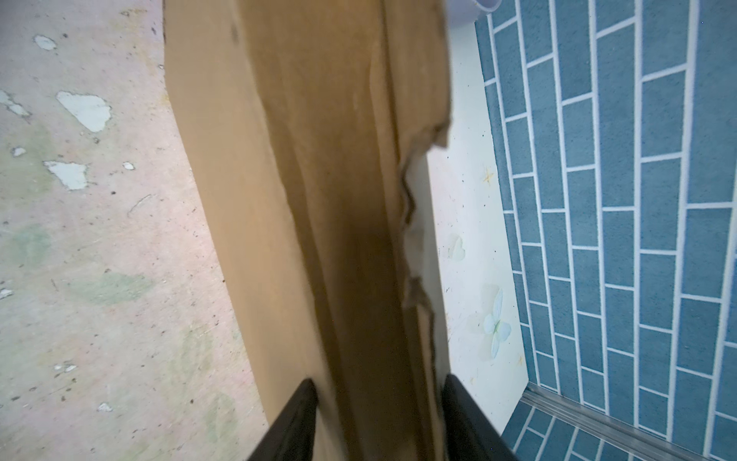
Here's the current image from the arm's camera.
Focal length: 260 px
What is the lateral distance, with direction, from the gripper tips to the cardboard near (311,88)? The side-to-side move that centers the gripper on the cardboard near (311,88) is 1.3 centimetres left.
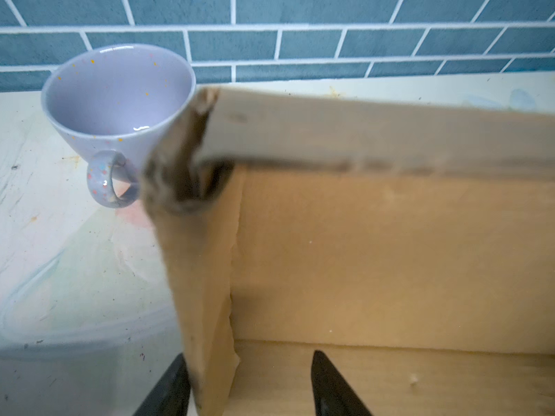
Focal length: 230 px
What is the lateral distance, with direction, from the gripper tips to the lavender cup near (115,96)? The side-to-side move that centers the gripper on the lavender cup near (115,96) is 13.1 centimetres left.
